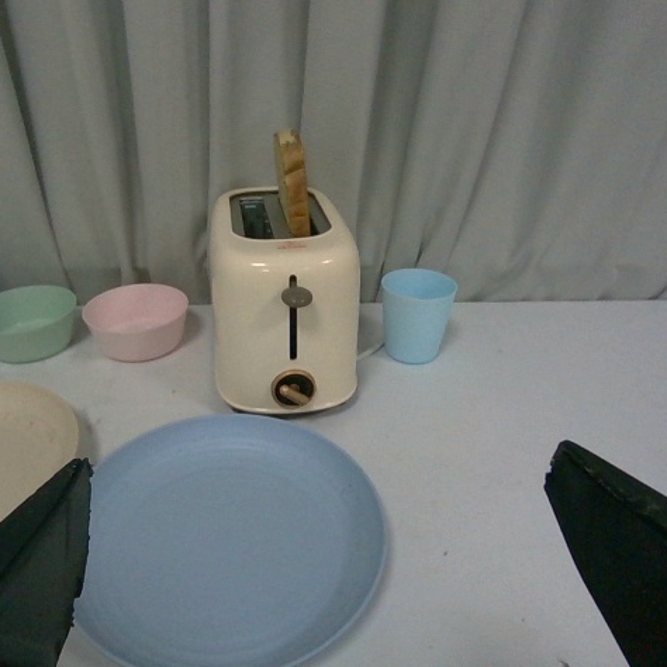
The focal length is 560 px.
The lateral offset of the blue plate at (239, 543) from the gripper fingertips is 1.6 cm left.
From the wrist cam's viewpoint, getting the tool on the blue plate at (239, 543) means going down.
Straight-line range from the fingertips to the cream toaster at (286, 290): 35.1 cm.
The camera is separated from the blue plate at (239, 543) by 39.4 cm.
